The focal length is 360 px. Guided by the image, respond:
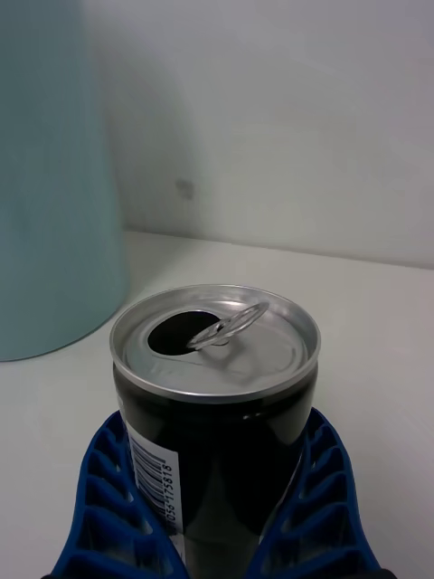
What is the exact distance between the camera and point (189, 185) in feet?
1.06

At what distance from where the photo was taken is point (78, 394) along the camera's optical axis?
20.9 cm

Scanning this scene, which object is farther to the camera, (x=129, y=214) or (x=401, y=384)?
(x=129, y=214)

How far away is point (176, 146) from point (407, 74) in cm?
17.6

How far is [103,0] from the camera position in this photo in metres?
0.25

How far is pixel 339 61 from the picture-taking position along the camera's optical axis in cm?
24.0

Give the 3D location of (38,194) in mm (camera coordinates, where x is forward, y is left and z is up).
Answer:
(182, 90, 50)

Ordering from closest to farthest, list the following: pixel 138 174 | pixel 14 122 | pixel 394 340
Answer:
1. pixel 14 122
2. pixel 394 340
3. pixel 138 174

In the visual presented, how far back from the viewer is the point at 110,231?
0.794 ft

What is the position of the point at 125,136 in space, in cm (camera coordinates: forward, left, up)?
(30.8, 7.7, 13.6)

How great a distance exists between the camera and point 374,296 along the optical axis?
0.918ft

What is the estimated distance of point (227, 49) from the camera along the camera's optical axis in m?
0.25

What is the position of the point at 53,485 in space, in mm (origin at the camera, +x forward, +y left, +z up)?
(168, 76, -92)

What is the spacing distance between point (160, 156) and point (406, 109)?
194 millimetres

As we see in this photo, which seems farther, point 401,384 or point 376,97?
point 376,97

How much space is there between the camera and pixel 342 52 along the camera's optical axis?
23.7cm

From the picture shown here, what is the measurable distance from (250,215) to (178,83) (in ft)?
0.40

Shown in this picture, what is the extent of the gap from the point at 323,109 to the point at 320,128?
0.01 m

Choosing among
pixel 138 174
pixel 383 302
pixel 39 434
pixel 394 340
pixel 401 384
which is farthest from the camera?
pixel 138 174

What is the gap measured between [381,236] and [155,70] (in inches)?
9.00

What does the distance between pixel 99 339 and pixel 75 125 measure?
0.440 feet

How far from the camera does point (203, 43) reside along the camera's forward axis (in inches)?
9.96
